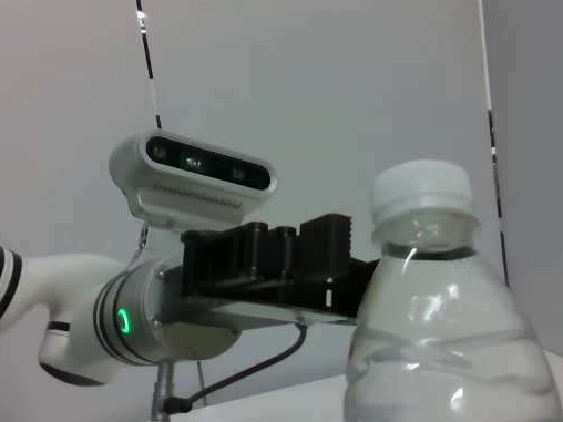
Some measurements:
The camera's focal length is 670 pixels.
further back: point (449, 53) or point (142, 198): point (449, 53)
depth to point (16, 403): 75 centimeters
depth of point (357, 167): 81 centimeters
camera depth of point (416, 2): 81 centimeters
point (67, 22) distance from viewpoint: 74 centimeters
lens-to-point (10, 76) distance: 73 centimeters
